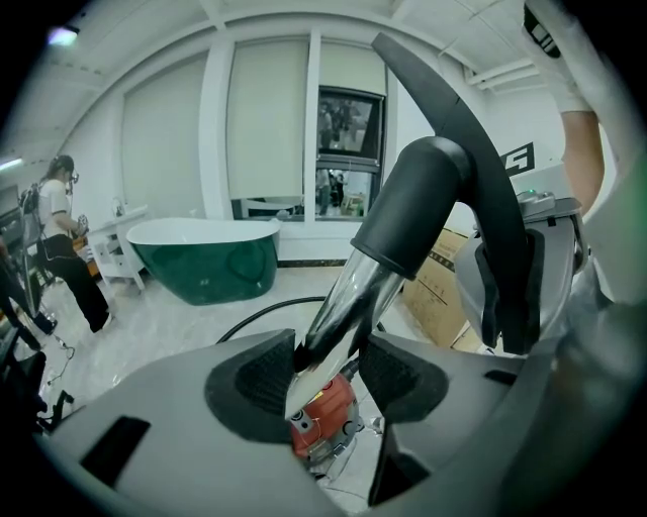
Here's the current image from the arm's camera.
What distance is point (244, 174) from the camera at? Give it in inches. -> Around 51.7 inches
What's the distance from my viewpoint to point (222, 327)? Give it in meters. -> Around 0.855 meters
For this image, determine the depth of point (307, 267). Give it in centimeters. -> Around 162.6 centimeters
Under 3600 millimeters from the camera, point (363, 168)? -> Yes
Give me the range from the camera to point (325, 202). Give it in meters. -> Around 1.680 meters
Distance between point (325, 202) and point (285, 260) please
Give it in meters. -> Around 0.779 meters
